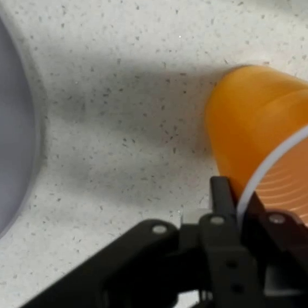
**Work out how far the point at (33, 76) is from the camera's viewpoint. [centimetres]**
Looks like 23.6 centimetres.

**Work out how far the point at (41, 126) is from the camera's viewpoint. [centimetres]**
Looks like 25.2 centimetres.

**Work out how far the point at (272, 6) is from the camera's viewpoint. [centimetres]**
Looks like 22.5 centimetres.

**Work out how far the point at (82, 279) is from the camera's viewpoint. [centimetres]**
Looks like 9.8 centimetres.

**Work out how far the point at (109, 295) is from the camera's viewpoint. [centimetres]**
Looks like 9.8 centimetres.

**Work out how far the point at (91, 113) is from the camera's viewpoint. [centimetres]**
Looks like 24.9 centimetres.

